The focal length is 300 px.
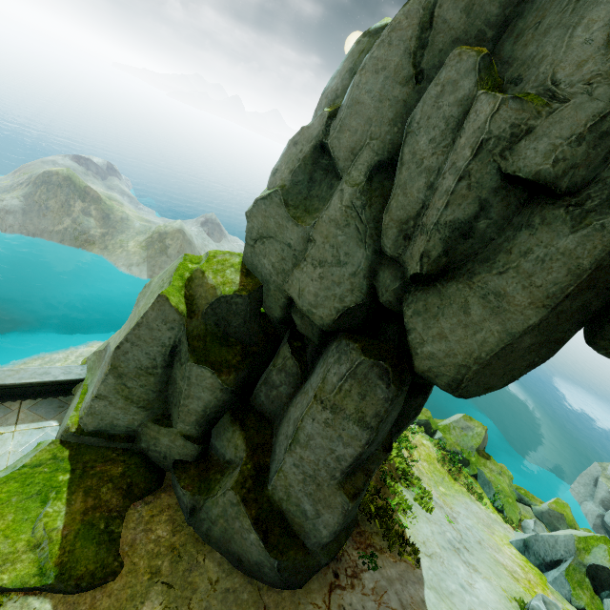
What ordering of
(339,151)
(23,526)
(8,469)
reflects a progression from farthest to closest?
(8,469) → (23,526) → (339,151)

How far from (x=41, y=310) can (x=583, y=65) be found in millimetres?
41610

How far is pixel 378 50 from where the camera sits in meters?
5.70

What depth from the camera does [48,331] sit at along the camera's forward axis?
1142 inches

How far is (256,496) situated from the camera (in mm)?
8281

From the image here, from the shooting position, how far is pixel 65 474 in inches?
330

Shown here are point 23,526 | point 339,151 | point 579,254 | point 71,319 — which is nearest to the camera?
point 579,254

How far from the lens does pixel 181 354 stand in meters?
8.84

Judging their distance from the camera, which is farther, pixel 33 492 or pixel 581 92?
pixel 33 492

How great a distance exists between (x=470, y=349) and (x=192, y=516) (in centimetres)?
865

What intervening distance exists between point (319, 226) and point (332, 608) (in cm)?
987

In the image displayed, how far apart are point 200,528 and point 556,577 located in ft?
50.5

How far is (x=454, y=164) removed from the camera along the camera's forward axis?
184 inches

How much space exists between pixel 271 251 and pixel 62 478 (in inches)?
330

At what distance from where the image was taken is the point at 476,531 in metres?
14.2

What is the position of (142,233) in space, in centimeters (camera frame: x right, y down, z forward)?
(-2176, -951, 4084)

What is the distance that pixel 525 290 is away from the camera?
475 centimetres

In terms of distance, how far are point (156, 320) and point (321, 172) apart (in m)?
5.87

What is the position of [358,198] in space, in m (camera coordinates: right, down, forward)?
(1.13, -2.22, 6.38)

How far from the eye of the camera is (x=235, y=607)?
7582mm

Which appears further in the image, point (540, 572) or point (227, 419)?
point (540, 572)

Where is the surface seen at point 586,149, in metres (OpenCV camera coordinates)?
(3.57, -1.97, 3.87)

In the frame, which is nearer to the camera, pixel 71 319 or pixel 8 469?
pixel 8 469
